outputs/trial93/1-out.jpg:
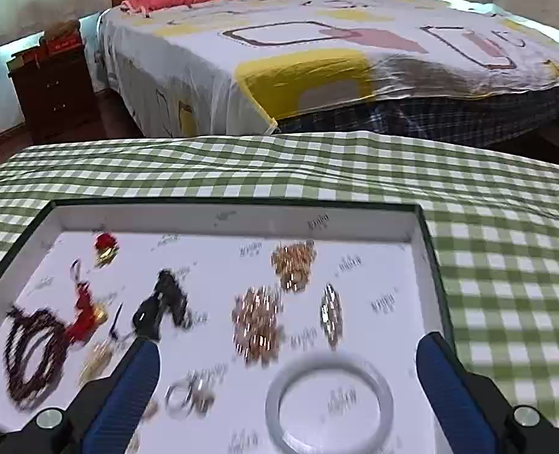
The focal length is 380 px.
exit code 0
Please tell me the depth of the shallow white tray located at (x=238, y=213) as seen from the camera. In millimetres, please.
288
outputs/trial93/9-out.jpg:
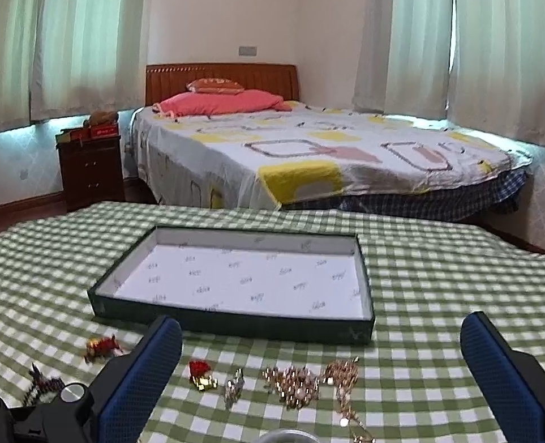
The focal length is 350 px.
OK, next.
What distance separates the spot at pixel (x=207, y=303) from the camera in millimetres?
407
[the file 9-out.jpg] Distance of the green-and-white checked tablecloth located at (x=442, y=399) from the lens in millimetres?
254
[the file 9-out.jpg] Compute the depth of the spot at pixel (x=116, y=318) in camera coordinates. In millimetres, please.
370
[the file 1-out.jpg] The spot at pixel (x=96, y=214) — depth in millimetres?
307
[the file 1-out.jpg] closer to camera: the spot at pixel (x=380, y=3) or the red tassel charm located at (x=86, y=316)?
red tassel charm located at (x=86, y=316)
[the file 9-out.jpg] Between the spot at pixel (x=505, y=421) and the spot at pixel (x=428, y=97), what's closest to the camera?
spot at pixel (x=505, y=421)
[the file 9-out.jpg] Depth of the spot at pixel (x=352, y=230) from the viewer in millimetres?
655
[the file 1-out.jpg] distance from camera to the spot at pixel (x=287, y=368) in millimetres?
197
